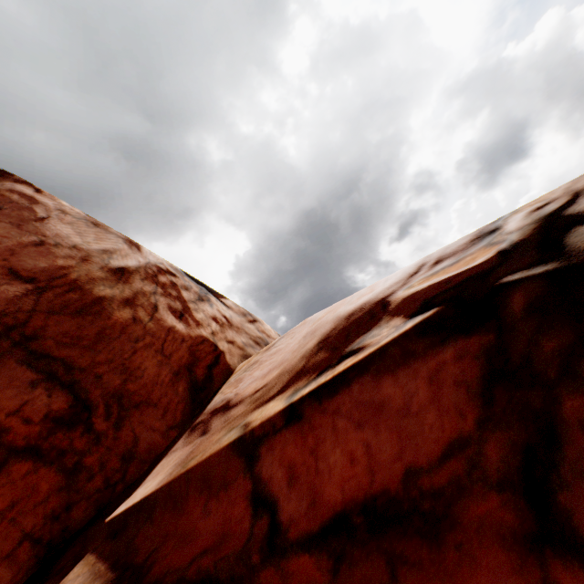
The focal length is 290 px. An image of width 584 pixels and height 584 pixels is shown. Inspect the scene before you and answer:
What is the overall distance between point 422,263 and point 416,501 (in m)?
3.40

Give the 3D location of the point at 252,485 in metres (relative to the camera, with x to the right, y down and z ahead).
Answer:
(-0.43, 2.10, 3.16)

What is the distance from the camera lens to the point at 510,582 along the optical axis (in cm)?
192

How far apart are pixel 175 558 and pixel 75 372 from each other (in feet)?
11.0

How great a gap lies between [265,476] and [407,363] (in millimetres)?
1919

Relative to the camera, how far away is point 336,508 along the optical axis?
2.62 meters

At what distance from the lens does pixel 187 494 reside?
3564 millimetres

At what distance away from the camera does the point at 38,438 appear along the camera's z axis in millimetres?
4340

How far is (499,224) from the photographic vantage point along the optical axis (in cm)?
396

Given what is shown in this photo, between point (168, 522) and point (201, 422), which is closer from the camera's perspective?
point (168, 522)

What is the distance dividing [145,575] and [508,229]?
5625 millimetres

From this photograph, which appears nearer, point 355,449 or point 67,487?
point 355,449

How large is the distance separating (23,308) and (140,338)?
1.93 m

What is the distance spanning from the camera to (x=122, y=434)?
16.6 feet

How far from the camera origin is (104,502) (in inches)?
183

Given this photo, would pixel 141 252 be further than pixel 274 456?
Yes

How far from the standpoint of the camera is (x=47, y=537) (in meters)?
4.29

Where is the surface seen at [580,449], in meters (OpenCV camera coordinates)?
(2.01, 1.09, 2.03)

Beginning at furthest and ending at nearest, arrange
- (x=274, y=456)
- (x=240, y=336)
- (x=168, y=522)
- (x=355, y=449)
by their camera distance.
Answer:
(x=240, y=336) → (x=168, y=522) → (x=274, y=456) → (x=355, y=449)

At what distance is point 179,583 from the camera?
280 cm

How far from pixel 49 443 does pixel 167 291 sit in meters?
3.77

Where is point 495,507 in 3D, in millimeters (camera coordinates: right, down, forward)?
(1468, 1560, 2111)

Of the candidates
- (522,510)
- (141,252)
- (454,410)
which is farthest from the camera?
(141,252)
